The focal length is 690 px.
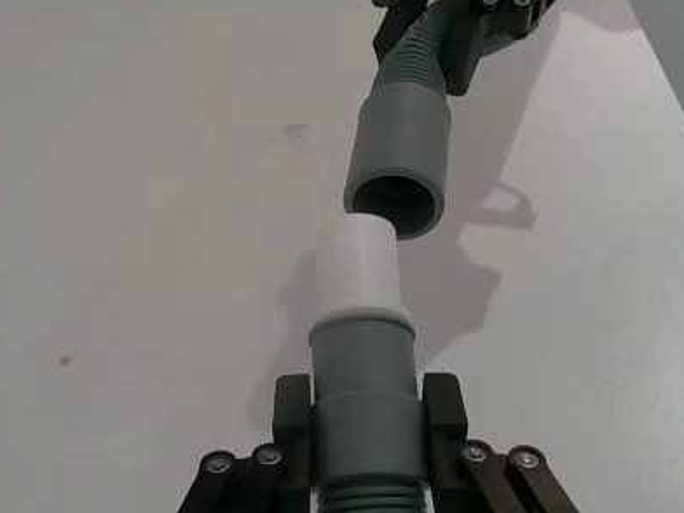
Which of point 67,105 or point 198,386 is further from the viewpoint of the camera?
point 67,105

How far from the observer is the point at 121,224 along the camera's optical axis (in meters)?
0.377

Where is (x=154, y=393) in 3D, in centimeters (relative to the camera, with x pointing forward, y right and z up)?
(30.8, -8.5, -6.2)

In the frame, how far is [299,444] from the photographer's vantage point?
147 millimetres

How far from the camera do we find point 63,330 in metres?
0.340

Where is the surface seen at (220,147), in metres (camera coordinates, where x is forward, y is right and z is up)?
(0.395, -0.068, 0.061)

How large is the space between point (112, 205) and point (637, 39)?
0.300 meters

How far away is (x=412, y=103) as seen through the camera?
214mm

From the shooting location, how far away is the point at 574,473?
0.794ft

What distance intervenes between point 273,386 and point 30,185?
0.708ft

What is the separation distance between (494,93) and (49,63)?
0.306 meters

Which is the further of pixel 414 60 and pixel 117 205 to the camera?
pixel 117 205

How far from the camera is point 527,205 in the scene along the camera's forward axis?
1.057ft

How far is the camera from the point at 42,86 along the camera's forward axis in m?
0.470

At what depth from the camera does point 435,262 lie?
0.312m

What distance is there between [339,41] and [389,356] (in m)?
0.320

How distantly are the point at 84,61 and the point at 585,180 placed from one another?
0.339m

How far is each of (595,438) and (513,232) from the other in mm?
103

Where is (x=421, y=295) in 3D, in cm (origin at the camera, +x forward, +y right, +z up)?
(30.1, 3.5, -1.7)

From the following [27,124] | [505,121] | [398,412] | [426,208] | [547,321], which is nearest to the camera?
[398,412]

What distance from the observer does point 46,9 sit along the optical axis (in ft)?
1.737

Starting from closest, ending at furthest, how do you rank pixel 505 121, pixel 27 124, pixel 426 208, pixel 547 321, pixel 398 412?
pixel 398 412 → pixel 426 208 → pixel 547 321 → pixel 505 121 → pixel 27 124

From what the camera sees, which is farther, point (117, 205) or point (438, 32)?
point (117, 205)
